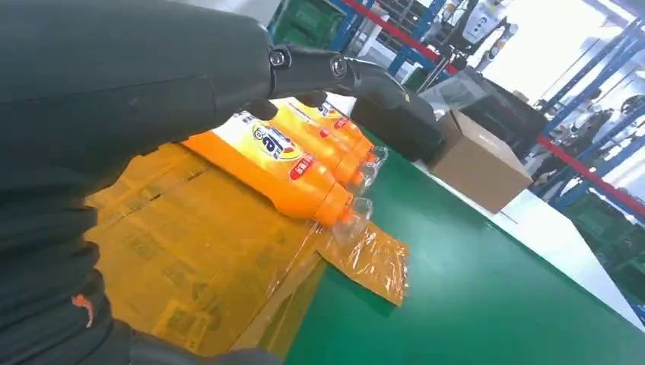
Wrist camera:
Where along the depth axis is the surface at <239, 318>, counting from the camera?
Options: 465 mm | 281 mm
281 mm
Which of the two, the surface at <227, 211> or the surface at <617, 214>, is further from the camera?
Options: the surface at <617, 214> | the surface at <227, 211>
the surface at <617, 214>
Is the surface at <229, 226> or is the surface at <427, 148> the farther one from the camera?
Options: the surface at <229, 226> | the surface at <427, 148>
the surface at <427, 148>
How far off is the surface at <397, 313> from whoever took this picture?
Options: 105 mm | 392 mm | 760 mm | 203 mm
392 mm
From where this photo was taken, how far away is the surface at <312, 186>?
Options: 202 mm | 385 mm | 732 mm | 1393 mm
385 mm
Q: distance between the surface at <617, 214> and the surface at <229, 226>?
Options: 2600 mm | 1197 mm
2600 mm
